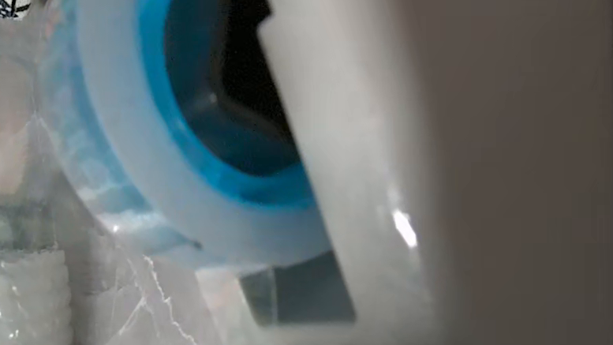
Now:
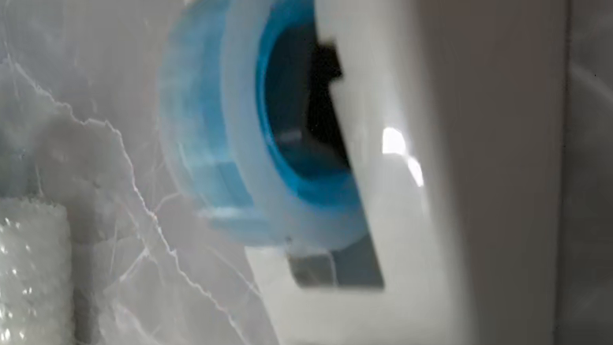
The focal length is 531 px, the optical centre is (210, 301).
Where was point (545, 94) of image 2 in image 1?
[584, 44]
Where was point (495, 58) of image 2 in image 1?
out of view
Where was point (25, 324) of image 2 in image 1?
out of view
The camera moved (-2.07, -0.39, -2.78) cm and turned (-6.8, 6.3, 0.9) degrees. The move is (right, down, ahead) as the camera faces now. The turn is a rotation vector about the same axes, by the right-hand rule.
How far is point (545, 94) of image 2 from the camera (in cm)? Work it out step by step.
Same point in image 1: (584, 44)
Lens distortion: small, but non-square pixels can throw off triangulation
Depth ≈ 9.4 cm
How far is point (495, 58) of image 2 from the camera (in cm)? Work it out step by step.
Same point in image 1: out of view, so can't triangulate
Depth ≈ 8.6 cm
